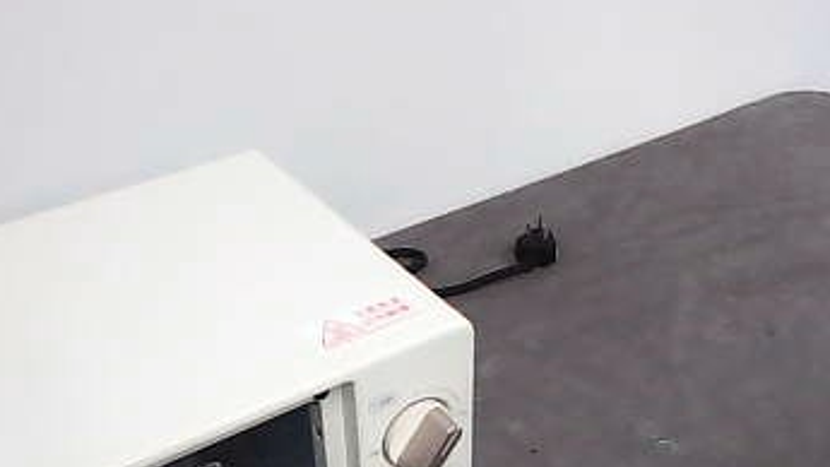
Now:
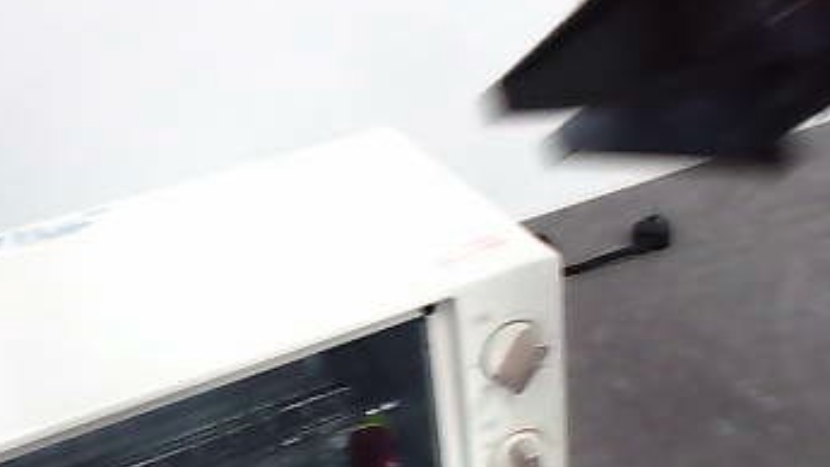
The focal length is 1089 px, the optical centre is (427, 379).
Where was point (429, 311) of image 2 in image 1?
[323, 397]
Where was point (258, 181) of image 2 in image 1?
[100, 223]
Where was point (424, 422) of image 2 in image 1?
out of view
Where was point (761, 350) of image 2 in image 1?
[659, 384]
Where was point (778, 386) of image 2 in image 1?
[681, 427]
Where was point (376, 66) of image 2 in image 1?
[230, 64]
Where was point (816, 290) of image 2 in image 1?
[710, 313]
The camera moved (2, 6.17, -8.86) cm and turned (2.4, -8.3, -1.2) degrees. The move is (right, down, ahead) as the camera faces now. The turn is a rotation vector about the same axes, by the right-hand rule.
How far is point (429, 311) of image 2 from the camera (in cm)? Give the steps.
In image 1: (323, 397)
Lens distortion: small
With the camera's turn undone = (323, 397) rotated by (-2.4, 8.3, 1.2) degrees = (480, 442)
Disparity in y = 442 - 311 = 131 px
Pixels from centre = 442 - 379 = 63 px
Depth = (focal length * move down - pixels from centre * move ahead) / disparity = (1089 * 6.17 - 63 * (-8.86)) / 131 = (6719.13 - (-558.18)) / 131 = 7277.31 / 131 = 55.6 cm
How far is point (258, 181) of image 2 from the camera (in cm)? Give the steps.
In image 1: (100, 223)
Lens distortion: small
With the camera's turn undone = (100, 223) rotated by (-2.4, 8.3, 1.2) degrees = (270, 269)
Disparity in y = 269 - 181 = 88 px
Pixels from centre = 269 - 379 = -110 px
Depth = (focal length * move down - pixels from centre * move ahead) / disparity = (1089 * 6.17 - (-110) * (-8.86)) / 88 = (6719.13 - 974.6) / 88 = 5744.53 / 88 = 65.3 cm
